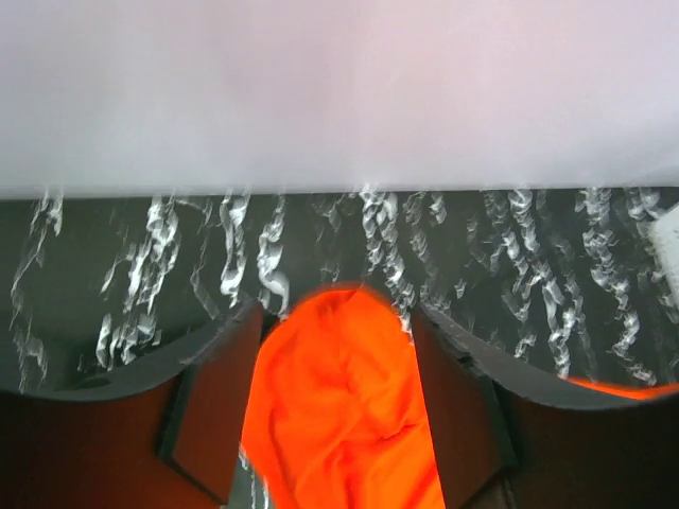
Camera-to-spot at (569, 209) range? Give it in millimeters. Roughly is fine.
585 millimeters

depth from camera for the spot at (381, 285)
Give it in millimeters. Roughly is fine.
461 millimeters

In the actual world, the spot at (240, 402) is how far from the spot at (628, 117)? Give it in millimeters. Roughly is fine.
486 millimeters

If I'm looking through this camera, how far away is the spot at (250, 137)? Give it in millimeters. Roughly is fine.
348 millimeters

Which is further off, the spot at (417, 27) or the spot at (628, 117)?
The spot at (628, 117)

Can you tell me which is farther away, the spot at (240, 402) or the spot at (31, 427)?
The spot at (240, 402)

